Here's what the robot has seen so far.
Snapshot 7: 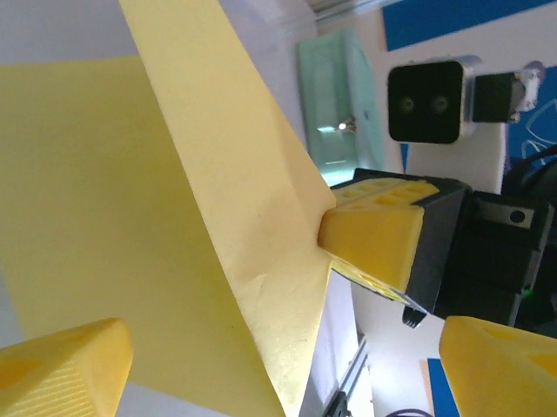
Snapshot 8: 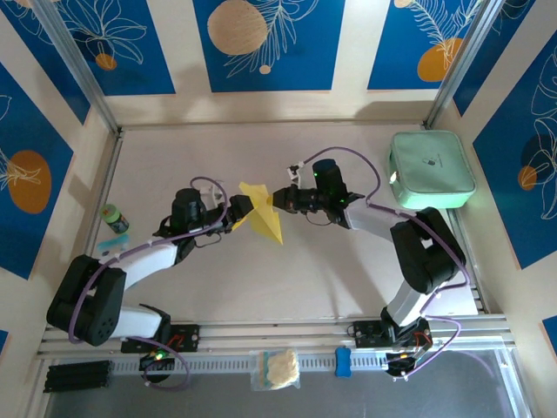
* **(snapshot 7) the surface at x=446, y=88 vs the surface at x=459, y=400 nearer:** The surface at x=459, y=400
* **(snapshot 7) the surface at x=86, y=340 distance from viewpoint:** 3.0 in
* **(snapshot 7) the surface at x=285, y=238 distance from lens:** 4.8 in
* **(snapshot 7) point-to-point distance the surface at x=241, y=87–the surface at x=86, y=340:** 2.9 in
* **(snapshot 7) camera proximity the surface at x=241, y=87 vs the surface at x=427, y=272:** The surface at x=241, y=87
